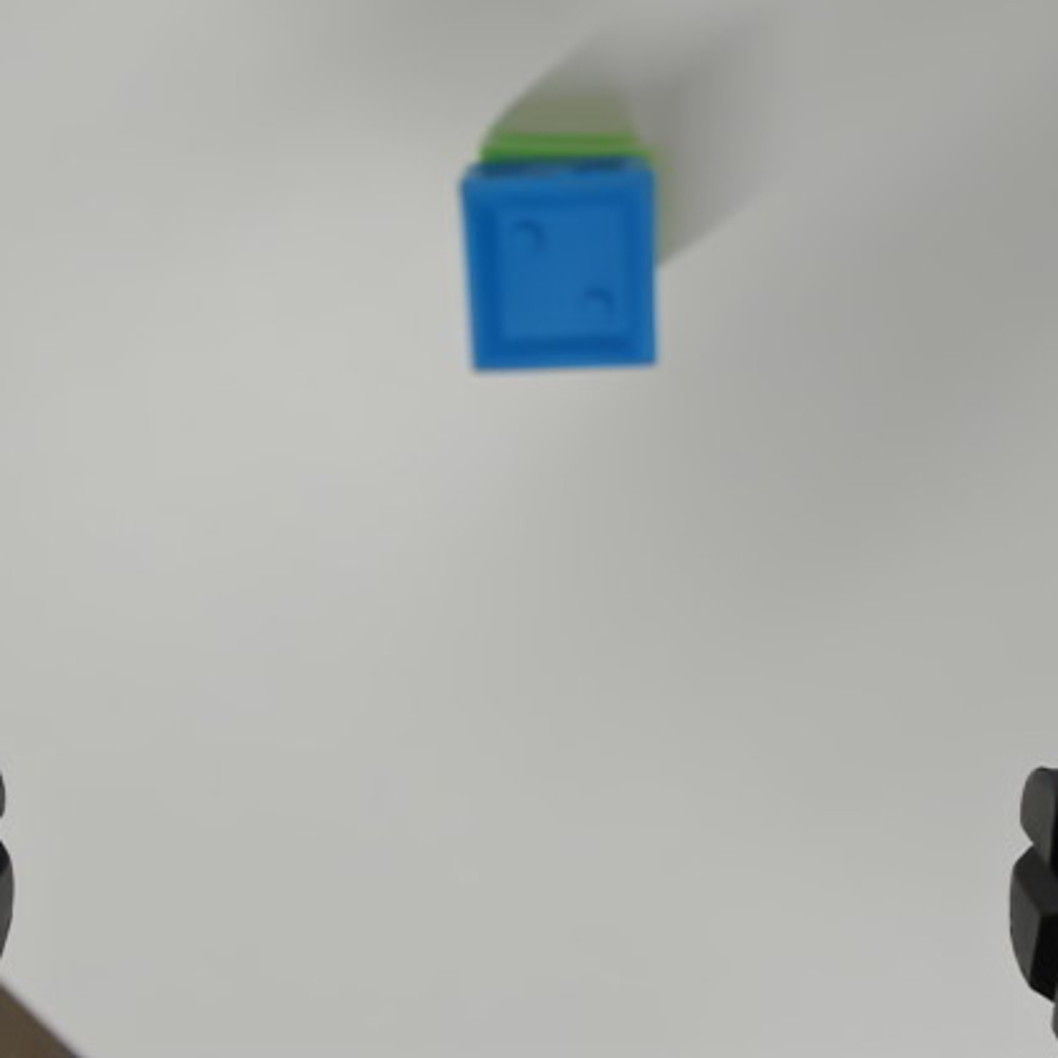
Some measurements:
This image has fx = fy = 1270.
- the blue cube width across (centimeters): 5.2
